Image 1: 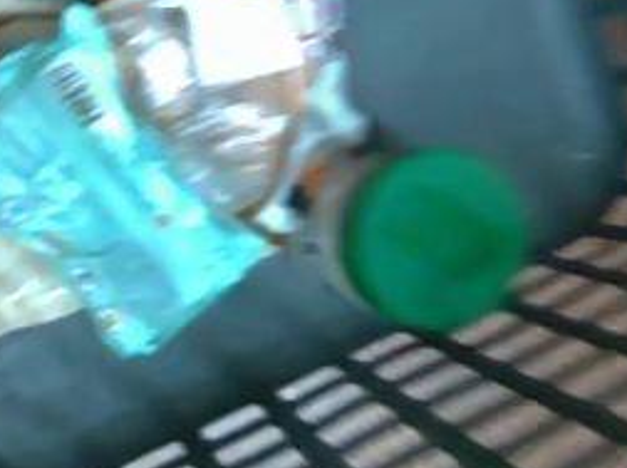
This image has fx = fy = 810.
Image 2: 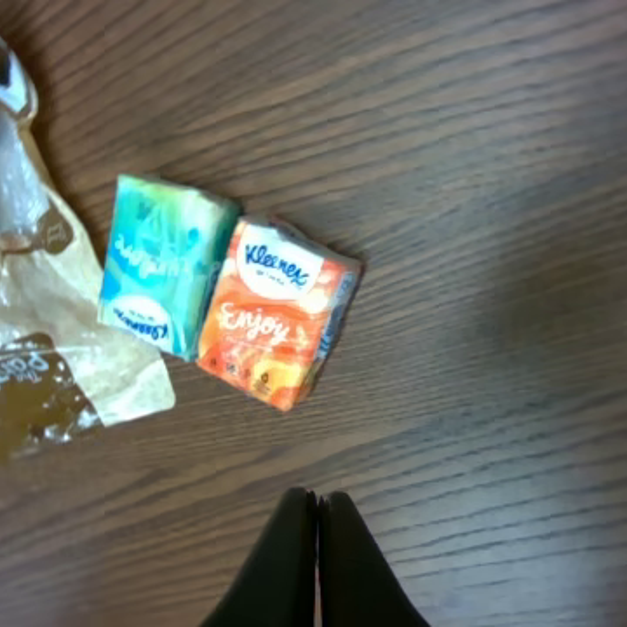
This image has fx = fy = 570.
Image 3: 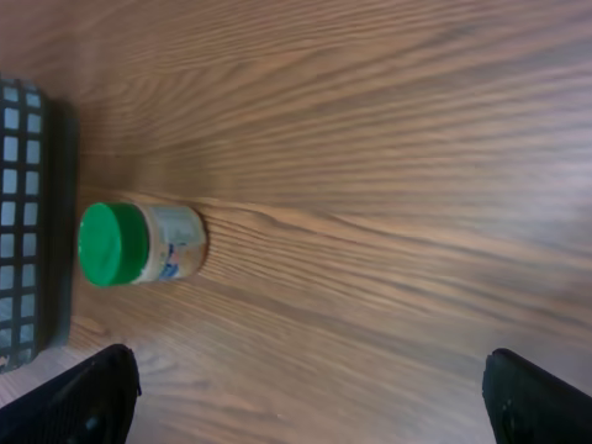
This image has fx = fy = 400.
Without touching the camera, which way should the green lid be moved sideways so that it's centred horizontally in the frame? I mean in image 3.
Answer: right
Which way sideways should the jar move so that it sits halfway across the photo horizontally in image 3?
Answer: right
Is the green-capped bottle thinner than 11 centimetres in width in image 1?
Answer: yep
